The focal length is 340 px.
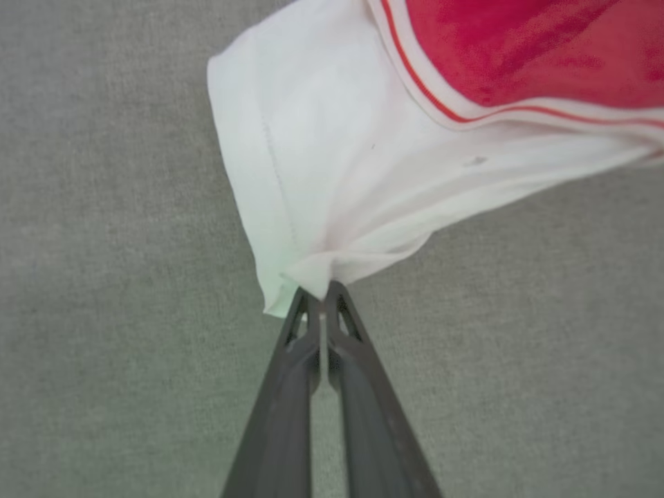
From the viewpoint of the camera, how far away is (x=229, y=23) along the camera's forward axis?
0.149m

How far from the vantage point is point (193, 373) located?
5.39 inches

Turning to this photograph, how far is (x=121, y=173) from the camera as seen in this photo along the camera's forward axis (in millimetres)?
139

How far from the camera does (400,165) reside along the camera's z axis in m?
0.125

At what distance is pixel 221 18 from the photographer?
14.9cm

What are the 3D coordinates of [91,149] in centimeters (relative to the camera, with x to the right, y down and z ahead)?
(-10.3, -4.3, 14.0)

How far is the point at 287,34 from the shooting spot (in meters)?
0.128

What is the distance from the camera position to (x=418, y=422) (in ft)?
0.465

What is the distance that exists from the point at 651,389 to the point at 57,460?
0.844 ft

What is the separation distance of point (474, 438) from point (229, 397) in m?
0.103

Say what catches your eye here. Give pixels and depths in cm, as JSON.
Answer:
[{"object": "garment", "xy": [353, 159], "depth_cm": 12.2}]

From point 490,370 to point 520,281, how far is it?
0.129 ft

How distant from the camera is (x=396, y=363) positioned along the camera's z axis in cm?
14.1

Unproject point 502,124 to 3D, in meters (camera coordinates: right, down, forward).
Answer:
(0.067, -0.049, 0.132)

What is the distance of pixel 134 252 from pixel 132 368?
0.047 metres
